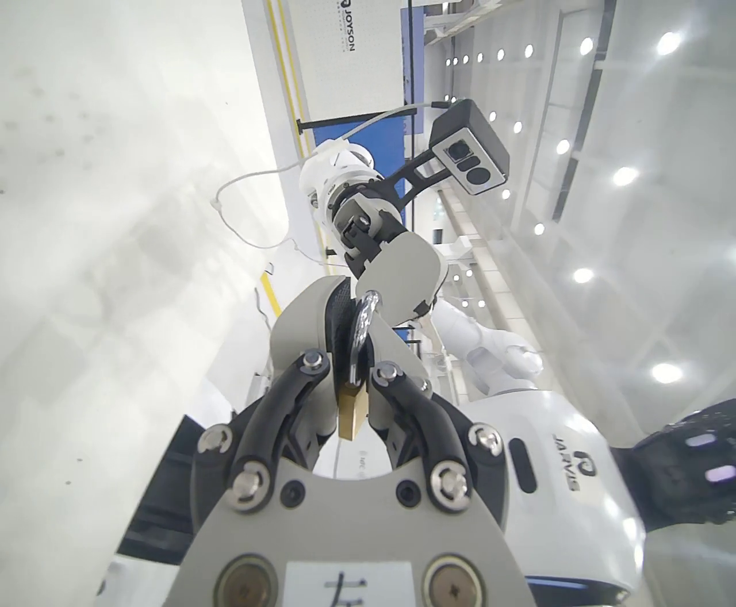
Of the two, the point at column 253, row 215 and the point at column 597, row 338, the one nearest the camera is the point at column 253, row 215.
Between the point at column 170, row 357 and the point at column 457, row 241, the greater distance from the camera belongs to the point at column 457, row 241.
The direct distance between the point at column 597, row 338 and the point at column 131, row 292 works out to 1034.0 centimetres.
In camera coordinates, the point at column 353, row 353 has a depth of 11.6 centimetres.
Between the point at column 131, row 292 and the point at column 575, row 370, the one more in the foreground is the point at column 131, row 292.
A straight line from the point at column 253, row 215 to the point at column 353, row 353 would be 47.2 centimetres long.
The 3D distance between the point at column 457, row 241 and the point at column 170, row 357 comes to 1060.2 centimetres.
